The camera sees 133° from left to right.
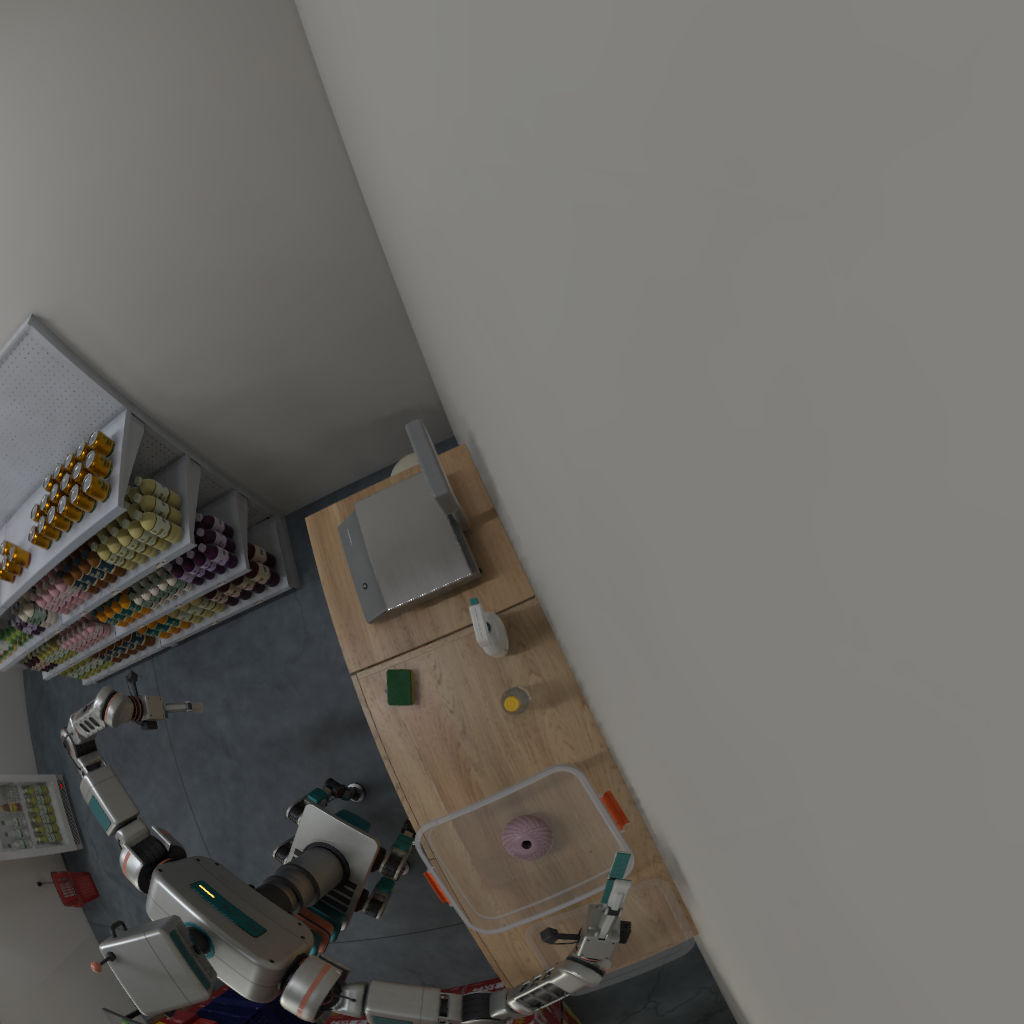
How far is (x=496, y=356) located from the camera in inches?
10.81

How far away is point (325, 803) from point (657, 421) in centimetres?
189.2

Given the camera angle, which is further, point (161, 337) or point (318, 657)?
point (318, 657)

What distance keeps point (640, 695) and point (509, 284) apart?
277 millimetres

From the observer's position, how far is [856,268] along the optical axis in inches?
1.39

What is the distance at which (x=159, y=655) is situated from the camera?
199.0cm

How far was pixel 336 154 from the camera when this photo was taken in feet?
2.76

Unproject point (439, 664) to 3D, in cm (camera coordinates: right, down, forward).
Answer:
(-18.6, 39.2, 107.9)

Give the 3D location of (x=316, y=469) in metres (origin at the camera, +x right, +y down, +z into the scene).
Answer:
(-0.963, -0.209, 2.025)

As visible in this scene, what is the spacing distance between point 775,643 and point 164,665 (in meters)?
2.99

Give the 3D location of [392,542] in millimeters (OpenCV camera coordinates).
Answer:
(-305, 78, 1097)

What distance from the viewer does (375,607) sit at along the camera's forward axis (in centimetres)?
107.7

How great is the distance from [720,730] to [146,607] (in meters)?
2.32

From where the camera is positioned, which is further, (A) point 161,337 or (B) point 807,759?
(A) point 161,337

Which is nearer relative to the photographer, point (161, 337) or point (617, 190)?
point (617, 190)

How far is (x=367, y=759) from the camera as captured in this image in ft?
5.74

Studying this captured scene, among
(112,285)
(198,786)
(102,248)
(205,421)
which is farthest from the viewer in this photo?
(198,786)

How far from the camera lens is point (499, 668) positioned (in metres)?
1.06

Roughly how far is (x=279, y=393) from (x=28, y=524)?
1259 mm

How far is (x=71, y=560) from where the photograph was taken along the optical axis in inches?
44.46

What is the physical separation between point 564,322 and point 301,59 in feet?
3.94

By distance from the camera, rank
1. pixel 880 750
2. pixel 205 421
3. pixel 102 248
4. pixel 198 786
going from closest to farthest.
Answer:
pixel 880 750 < pixel 102 248 < pixel 205 421 < pixel 198 786

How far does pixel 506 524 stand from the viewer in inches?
41.93
